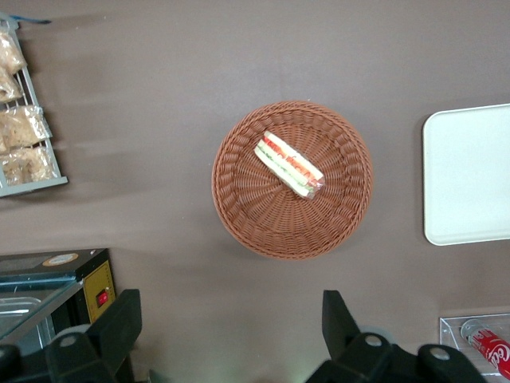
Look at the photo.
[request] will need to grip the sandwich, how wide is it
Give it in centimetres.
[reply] 5
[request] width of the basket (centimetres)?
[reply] 29
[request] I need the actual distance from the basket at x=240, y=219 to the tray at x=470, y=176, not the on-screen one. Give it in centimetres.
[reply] 46
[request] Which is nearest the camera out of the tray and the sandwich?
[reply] sandwich
